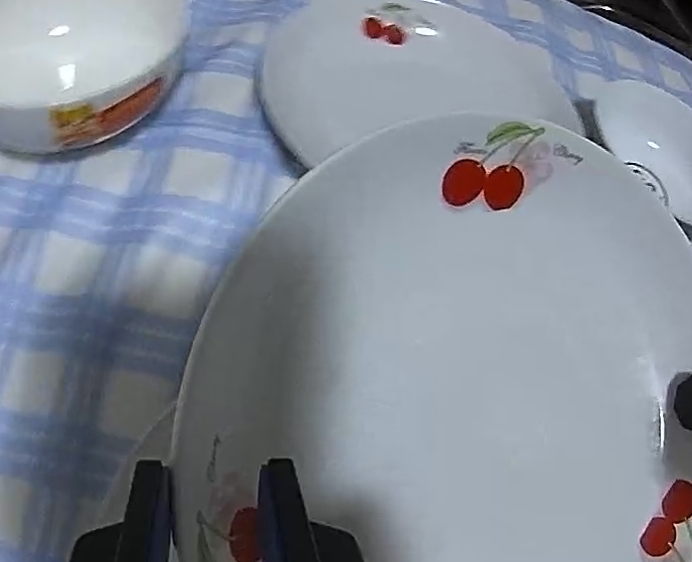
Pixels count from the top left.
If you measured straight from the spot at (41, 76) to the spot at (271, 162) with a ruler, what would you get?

0.140 metres

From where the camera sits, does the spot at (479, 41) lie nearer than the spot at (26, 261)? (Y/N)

N

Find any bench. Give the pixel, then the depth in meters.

This photo doesn't show any bench.

